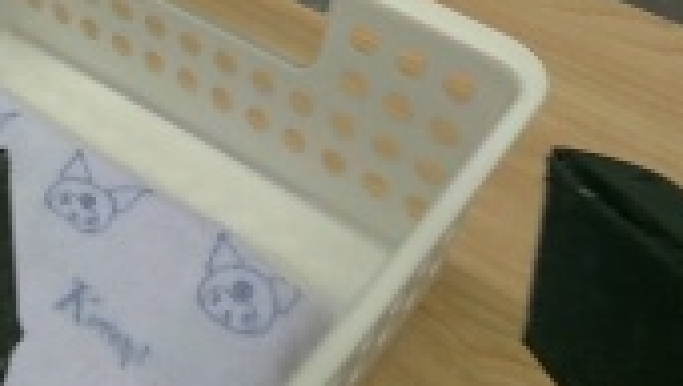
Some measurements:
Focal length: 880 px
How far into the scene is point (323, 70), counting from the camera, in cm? 25.8
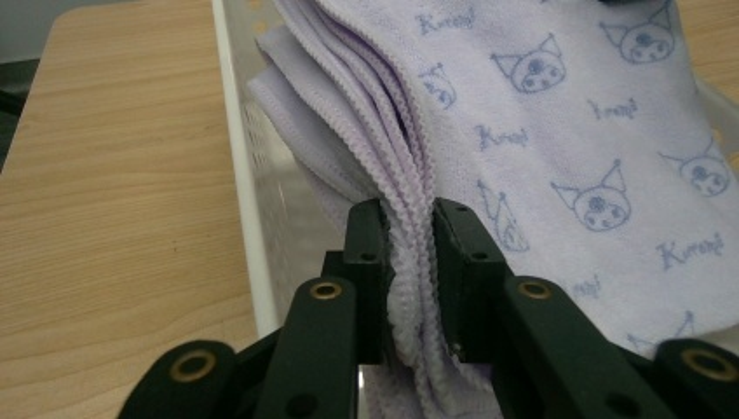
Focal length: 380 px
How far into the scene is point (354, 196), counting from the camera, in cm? 10.3
